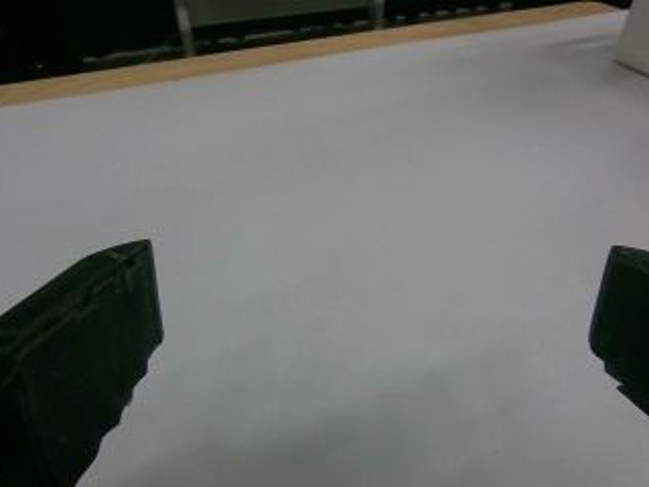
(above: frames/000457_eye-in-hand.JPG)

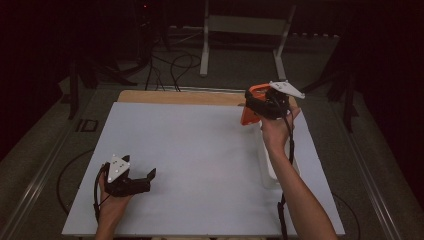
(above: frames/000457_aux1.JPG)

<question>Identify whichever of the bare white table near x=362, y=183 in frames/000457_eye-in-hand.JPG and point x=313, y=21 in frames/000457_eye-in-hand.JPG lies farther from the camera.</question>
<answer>point x=313, y=21 in frames/000457_eye-in-hand.JPG</answer>
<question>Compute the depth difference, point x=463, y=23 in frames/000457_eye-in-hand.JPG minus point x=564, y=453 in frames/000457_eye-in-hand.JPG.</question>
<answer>about 382 millimeters</answer>
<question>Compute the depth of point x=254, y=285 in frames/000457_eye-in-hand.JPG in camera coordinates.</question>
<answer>about 206 millimeters</answer>
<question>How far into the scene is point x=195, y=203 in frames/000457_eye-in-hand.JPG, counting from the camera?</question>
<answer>about 249 millimeters</answer>
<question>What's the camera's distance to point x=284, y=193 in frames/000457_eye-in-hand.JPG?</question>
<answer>about 256 millimeters</answer>
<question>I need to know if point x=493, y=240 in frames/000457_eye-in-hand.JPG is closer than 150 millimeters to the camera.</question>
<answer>no</answer>
